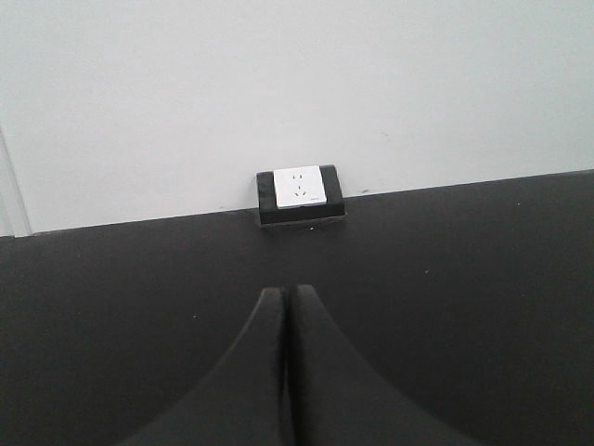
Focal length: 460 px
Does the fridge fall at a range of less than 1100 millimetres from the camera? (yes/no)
I don't see a fridge.

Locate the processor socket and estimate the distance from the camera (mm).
The camera can't see the processor socket from here.

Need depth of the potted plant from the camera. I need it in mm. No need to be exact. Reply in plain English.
I can't find the potted plant in this picture.

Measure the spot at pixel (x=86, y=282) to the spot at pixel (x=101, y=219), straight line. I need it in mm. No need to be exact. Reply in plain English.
The straight-line distance between the spot at pixel (x=86, y=282) and the spot at pixel (x=101, y=219) is 222 millimetres.

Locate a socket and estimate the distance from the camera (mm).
(x=299, y=194), 779 millimetres

